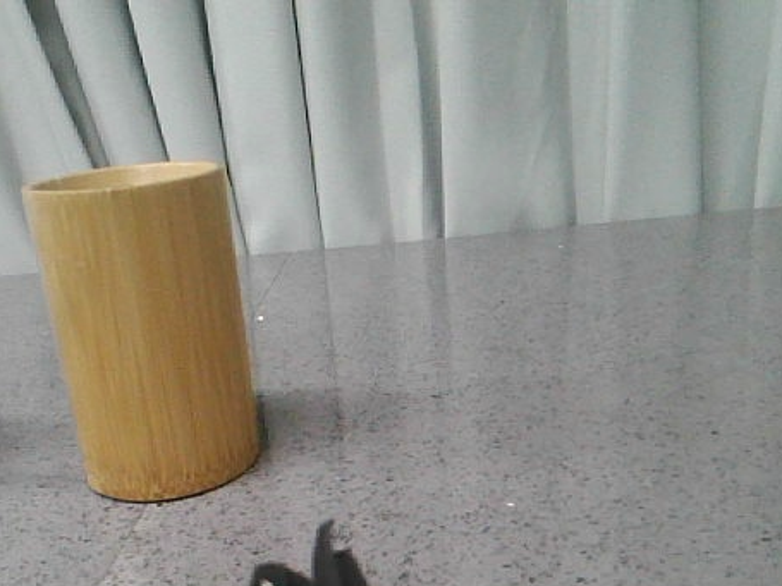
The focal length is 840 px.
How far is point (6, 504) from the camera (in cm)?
37.5
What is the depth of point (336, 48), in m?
0.701
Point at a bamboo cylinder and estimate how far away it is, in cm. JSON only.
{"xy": [134, 239], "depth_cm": 31.7}
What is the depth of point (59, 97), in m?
0.732
